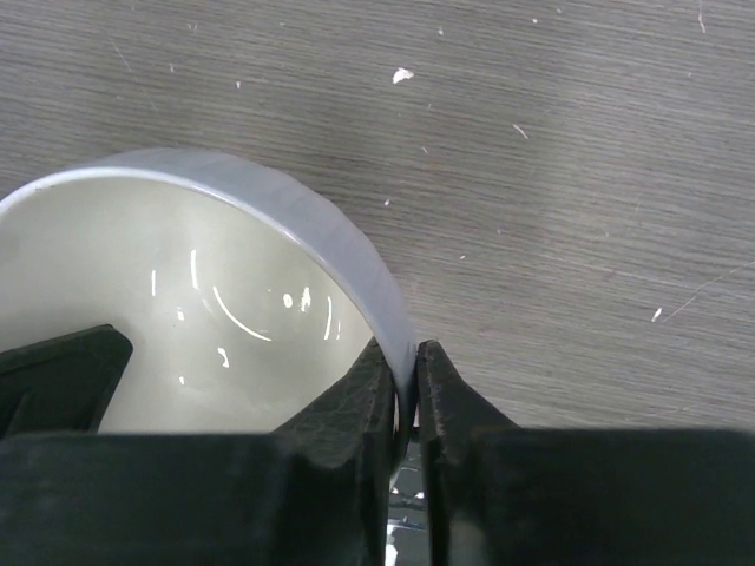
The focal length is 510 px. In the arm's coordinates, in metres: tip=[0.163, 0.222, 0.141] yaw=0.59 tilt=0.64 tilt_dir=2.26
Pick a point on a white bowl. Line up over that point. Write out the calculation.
White bowl: pixel (174, 244)
Where the gripper would land: (428, 264)
Gap right in the picture: about -0.068 m
Gap up in the picture: about 0.031 m
Picture right, in the arm's axes = (cos(yaw), sin(yaw)) = (cos(0.59), sin(0.59)) = (0.831, 0.556)
Picture up, in the arm's axes = (-sin(yaw), cos(yaw)) = (-0.556, 0.831)
Move = gap right * picture right + gap up * picture up = -0.068 * (0.831, 0.556) + 0.031 * (-0.556, 0.831) = (-0.074, -0.012) m
Target = tip + move = (0.163, 0.222) + (-0.074, -0.012) = (0.089, 0.210) m
Distance to move = sqrt((-0.074)^2 + (-0.012)^2) = 0.075 m
Lined up before the move (within 0.02 m)? 0.075 >= 0.02, so no
